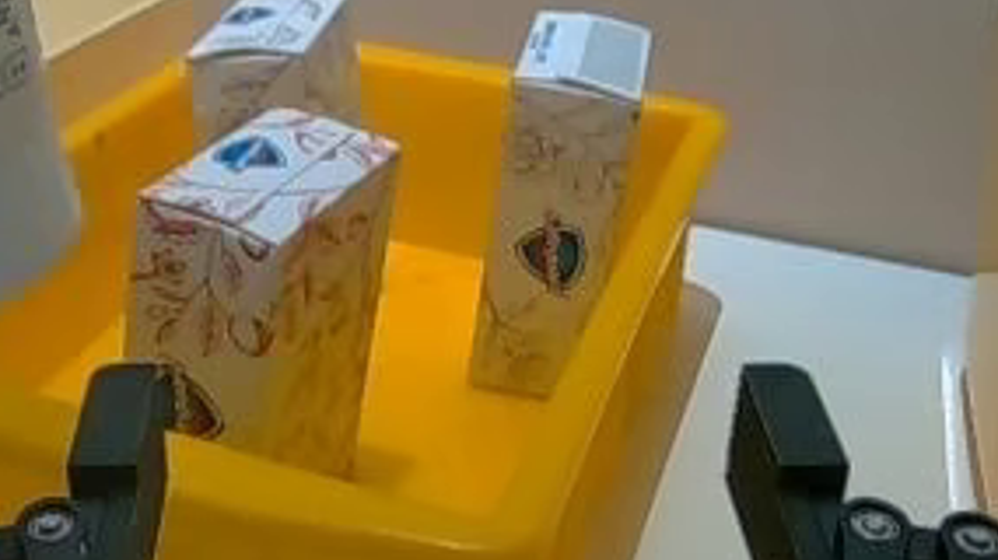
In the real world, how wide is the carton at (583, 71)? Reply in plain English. Around 3.2 centimetres, I'd say.
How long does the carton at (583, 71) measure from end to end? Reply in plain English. Maybe 11.2 centimetres.
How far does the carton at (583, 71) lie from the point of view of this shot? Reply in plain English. Its depth is about 37.0 centimetres.
